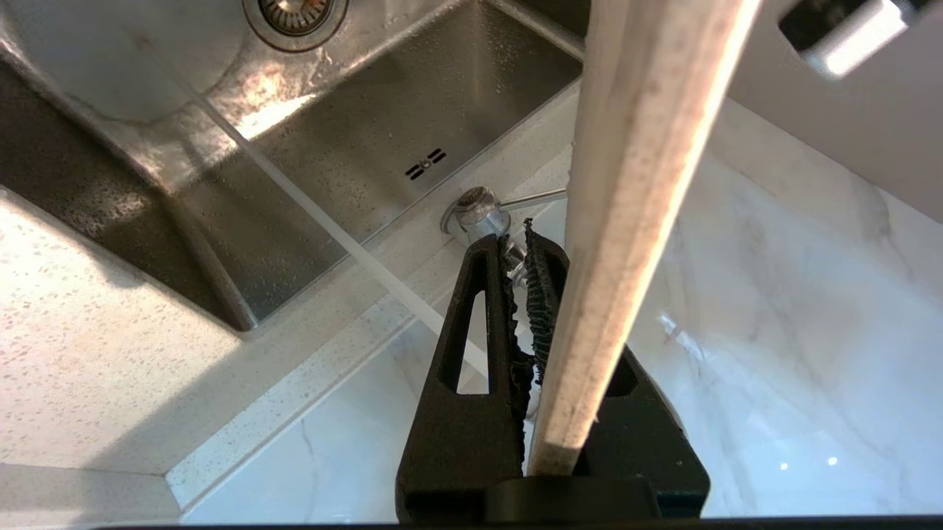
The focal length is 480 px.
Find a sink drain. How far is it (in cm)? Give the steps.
Pixel: (292, 23)
Edges: (250, 25), (339, 25)
Size in the image = 339 - 250 = 89 px
Actual size ~ 9.5 cm
Depth = focal length * actual size / size in the image = 480 * 9.5 / 89 = 51.2 cm
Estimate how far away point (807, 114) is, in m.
0.615
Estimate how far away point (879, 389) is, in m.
0.484
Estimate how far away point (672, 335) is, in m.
0.525
